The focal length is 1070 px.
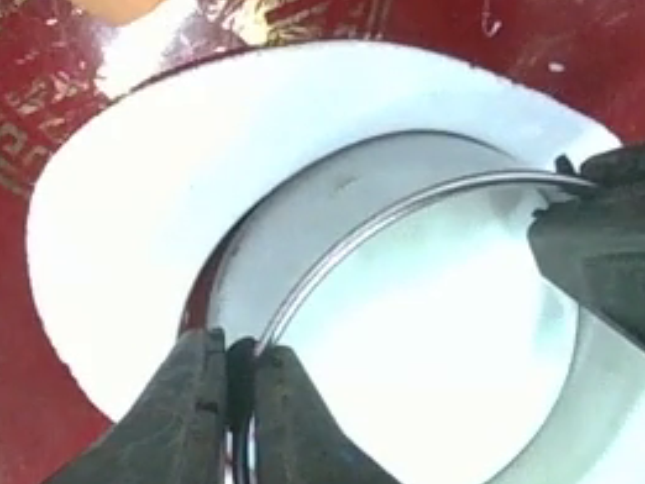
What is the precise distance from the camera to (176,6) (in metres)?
0.145

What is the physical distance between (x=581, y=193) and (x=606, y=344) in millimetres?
39

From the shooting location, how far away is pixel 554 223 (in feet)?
0.491

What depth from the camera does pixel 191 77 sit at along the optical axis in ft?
0.489

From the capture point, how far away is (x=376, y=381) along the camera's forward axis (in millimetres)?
173

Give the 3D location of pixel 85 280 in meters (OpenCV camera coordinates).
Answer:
(-0.036, 0.006, 0.158)

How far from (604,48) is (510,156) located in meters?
0.023

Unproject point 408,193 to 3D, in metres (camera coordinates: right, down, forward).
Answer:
(0.013, -0.007, 0.161)

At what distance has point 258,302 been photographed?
16.1cm

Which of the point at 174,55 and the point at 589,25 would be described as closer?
the point at 174,55

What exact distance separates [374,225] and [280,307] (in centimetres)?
1.8

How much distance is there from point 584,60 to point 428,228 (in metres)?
0.037

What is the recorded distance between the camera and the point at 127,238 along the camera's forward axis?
157 millimetres

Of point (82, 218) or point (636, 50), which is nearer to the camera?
point (82, 218)

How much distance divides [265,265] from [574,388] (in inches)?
2.35

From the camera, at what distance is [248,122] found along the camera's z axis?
155 mm

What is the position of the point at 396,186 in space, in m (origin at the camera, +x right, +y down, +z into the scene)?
(0.011, -0.008, 0.162)

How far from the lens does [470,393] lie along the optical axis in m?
0.180

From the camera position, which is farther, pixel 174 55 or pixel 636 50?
pixel 636 50

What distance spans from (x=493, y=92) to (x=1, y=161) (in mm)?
74

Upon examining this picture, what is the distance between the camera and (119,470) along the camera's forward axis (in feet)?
0.308
